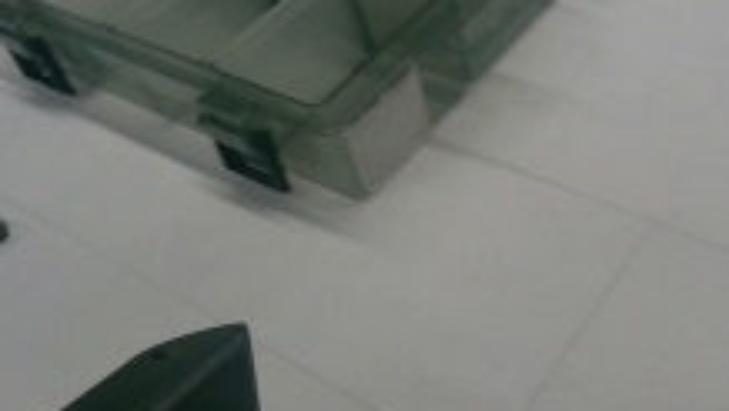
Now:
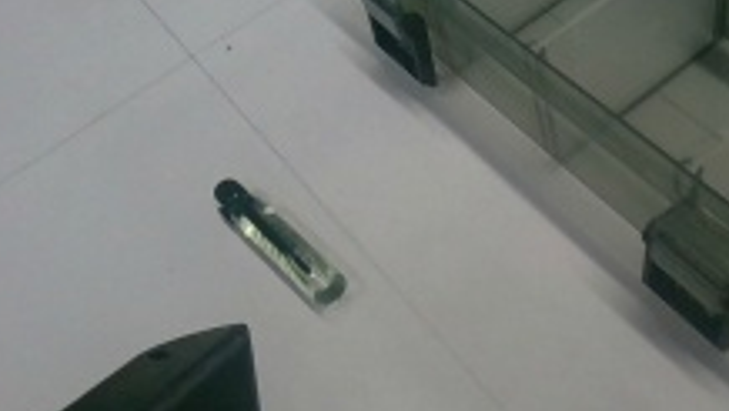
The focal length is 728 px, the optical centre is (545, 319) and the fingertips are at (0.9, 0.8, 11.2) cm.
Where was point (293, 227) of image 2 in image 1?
out of view
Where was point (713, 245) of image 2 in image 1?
[229, 104]
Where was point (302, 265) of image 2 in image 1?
out of view
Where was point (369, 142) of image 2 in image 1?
[25, 142]
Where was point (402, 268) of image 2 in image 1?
[54, 210]
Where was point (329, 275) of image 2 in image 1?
out of view
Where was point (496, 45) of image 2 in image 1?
[90, 36]
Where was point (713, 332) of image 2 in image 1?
[271, 181]
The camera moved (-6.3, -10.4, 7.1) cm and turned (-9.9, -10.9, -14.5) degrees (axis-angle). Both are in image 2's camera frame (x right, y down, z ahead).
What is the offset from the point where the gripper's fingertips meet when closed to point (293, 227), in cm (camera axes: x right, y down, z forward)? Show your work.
Match in image 1: out of view, so can't triangulate
Depth by eye ≈ 20.3 cm
Right of the camera = (x − centre x) × depth / focal length = (293 − 545) × 20.3 / 728 = -7.0 cm
Down from the camera = (y − centre y) × depth / focal length = (227 − 319) × 20.3 / 728 = -2.6 cm
From the fingertips = (right, down, depth) − fingertips = (-7.0, -2.6, 20.3) − (0.9, 0.8, 11.2) = (-7.9, -3.4, 9.1) cm
Between the fingers? no
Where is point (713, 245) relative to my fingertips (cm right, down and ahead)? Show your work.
Match in image 1: (229, 104)
Lens distortion: small
Without the rotation = (229, 104) rotated by (9.9, 10.9, 14.5) degrees = (444, -82)
Shift in y = -82 − 245 = -327 px
Pixels from centre = -82 − 319 = -401 px
Depth = (focal length × move down − pixels from centre × move ahead) / shift = (728 × (-10.4) − (-401) × 7.1) / (-327) = (-7571.2 − (-2847.1)) / (-327) = -4724.1 / (-327) = 14.4 cm
Right of the camera = (x − centre x) × depth / focal length = (713 − 545) × 14.4 / 728 = 3.3 cm
Down from the camera = (y − centre y) × depth / focal length = (245 − 319) × 14.4 / 728 = -1.5 cm
From the fingertips = (right, down, depth) − fingertips = (3.3, -1.5, 14.4) − (0.9, 0.8, 11.2) = (2.4, -2.3, 3.2) cm
Between the fingers? no
